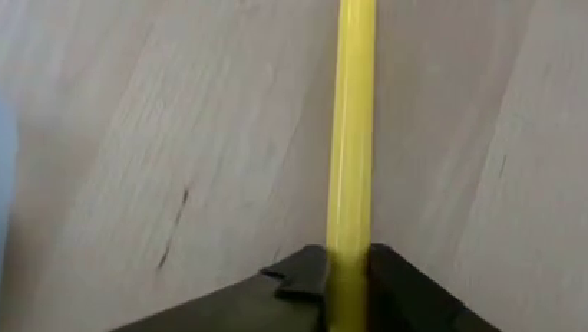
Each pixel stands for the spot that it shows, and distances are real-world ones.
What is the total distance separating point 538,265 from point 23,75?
0.408 ft

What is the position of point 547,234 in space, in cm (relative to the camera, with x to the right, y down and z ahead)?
(5.4, 1.5, 9.9)

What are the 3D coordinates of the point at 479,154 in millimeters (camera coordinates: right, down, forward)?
(41, -2, 103)

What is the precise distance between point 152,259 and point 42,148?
37mm

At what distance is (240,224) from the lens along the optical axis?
0.333 ft

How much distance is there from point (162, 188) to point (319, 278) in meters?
0.04

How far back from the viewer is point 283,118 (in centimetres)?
10.6

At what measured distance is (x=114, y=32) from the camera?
112 mm

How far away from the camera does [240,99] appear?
107 millimetres

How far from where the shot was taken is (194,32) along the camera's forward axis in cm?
11.1

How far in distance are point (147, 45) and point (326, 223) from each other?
6.0 cm

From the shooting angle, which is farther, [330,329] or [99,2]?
[99,2]

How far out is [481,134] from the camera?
0.10m

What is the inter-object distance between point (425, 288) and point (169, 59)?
0.248 feet

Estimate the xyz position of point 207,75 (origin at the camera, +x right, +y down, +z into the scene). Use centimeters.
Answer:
(-2.0, -2.1, 10.9)

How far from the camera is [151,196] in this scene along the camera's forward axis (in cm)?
10.4

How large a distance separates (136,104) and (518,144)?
86 millimetres

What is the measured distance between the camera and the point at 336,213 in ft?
0.32

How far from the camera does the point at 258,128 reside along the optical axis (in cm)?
10.6
